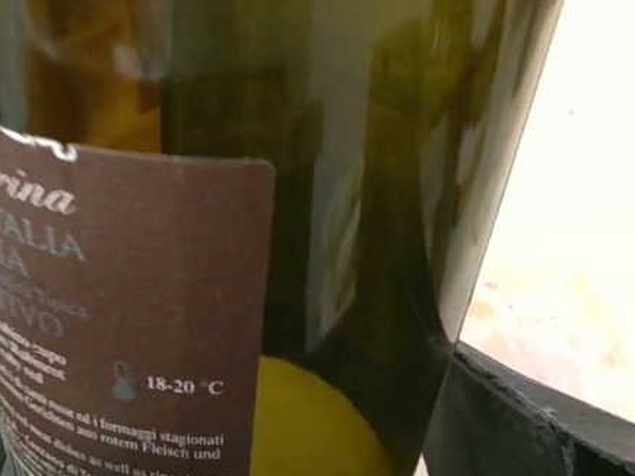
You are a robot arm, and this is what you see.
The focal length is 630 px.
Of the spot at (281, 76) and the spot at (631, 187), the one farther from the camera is the spot at (631, 187).
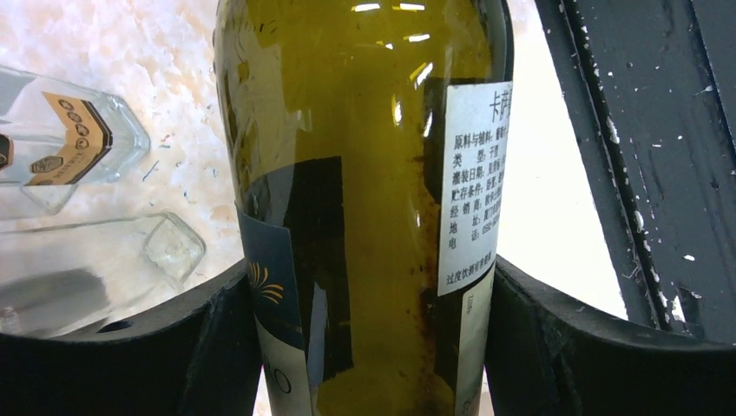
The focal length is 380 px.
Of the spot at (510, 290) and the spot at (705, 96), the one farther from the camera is the spot at (705, 96).
